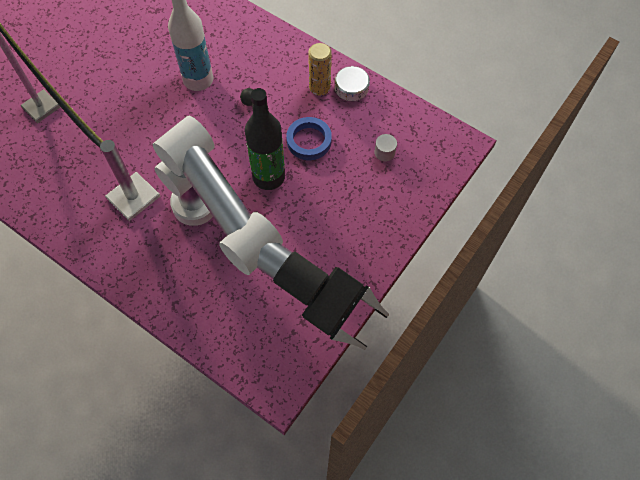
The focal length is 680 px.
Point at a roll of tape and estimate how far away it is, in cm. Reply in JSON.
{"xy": [309, 152], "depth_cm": 156.0}
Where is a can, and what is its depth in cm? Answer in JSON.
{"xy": [320, 69], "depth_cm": 156.7}
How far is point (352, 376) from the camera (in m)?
2.14
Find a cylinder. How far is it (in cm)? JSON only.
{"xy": [385, 147], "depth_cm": 154.7}
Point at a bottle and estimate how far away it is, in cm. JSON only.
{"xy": [264, 144], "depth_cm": 137.6}
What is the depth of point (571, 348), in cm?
218.4
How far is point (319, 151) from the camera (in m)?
1.56
